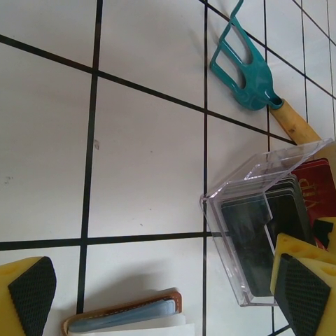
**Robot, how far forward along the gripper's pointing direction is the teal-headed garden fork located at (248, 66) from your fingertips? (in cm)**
21 centimeters

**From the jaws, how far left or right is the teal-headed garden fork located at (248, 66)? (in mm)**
77 millimeters to the right

